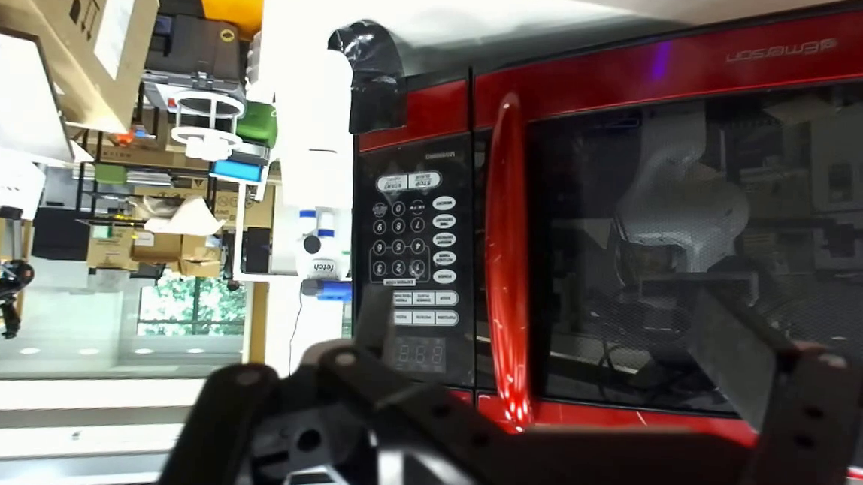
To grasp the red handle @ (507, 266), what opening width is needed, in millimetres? About 26 mm.
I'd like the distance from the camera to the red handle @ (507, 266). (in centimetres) About 34 cm.
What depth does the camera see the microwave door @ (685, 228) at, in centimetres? About 33 cm.
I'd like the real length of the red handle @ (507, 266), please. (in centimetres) About 21 cm.
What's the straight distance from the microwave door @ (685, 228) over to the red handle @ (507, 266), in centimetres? About 11 cm.
